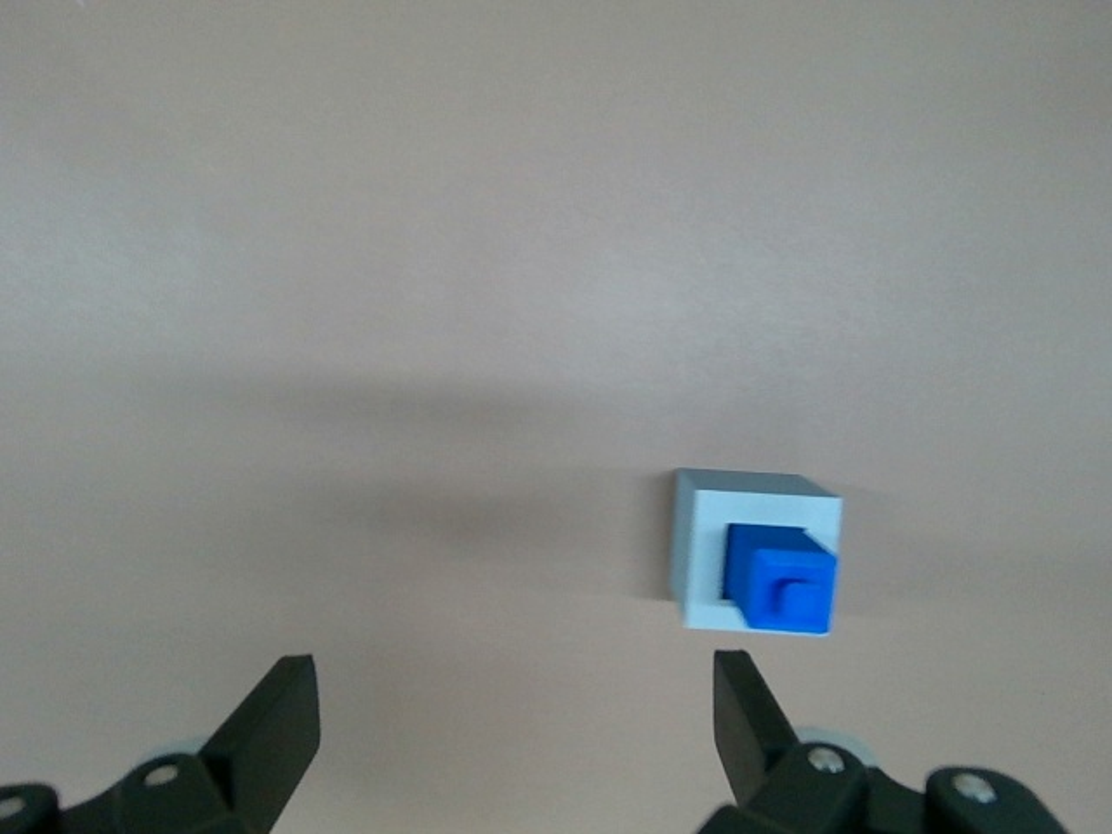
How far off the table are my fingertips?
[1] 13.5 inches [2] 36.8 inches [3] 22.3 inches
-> 1
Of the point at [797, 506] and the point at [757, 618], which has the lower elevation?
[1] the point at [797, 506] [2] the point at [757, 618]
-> 1
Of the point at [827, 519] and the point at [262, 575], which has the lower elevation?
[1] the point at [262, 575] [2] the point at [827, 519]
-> 1
